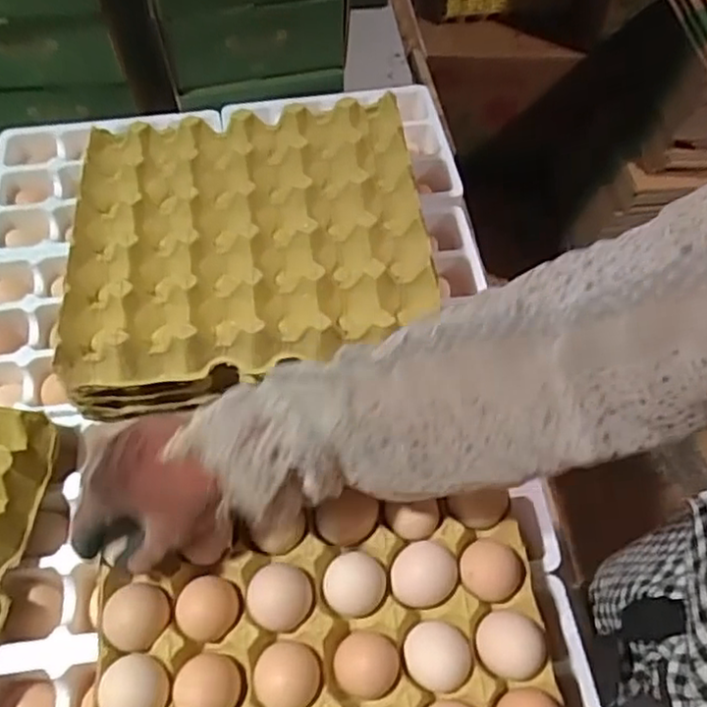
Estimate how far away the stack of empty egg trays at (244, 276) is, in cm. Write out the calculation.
Edges: (64, 276), (436, 276)
True size: about 32.8 cm
Size in the image = 436 - 64 = 372 px
Focal length: about 680 px
Depth = focal length * true size / size in the image = 680 * 32.8 / 372 = 60.0 cm
